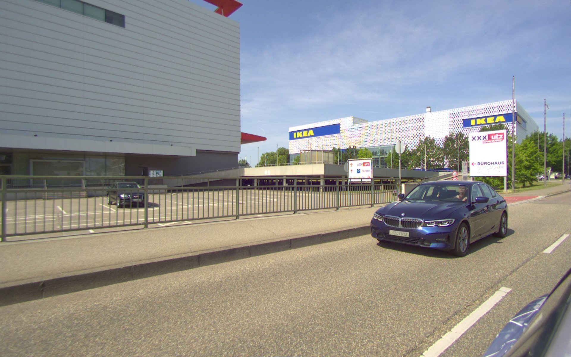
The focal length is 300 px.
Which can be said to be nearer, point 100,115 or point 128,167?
point 100,115

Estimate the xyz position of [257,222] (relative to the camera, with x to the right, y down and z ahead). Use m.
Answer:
(-0.65, 1.24, 8.11)

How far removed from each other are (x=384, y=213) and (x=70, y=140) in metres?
33.6

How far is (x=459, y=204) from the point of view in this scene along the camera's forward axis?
6082 mm

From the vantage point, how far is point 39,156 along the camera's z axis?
3261 cm

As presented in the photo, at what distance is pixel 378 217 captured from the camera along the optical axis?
21.7ft

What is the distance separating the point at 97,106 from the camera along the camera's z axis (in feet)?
118

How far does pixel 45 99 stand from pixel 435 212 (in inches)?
1594

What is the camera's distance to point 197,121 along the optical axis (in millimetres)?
44613

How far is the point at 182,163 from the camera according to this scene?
4374 cm

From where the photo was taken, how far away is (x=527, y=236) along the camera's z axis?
7379 mm

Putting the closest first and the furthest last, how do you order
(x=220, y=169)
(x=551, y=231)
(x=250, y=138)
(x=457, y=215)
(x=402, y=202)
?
(x=457, y=215) < (x=402, y=202) < (x=551, y=231) < (x=220, y=169) < (x=250, y=138)

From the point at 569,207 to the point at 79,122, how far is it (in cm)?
4372

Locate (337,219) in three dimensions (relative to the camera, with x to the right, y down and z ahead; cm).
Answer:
(166, 127, 882)

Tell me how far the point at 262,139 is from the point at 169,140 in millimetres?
16967

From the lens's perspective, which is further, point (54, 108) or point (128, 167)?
point (128, 167)

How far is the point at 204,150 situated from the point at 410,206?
1661 inches

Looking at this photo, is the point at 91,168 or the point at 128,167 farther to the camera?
the point at 128,167

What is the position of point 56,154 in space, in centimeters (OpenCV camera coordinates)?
(-2561, -226, 3365)

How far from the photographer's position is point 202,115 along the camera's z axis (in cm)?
4523

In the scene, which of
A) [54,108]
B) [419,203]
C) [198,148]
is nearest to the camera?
[419,203]

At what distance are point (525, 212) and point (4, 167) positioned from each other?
43389mm

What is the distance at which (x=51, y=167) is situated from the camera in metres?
32.7
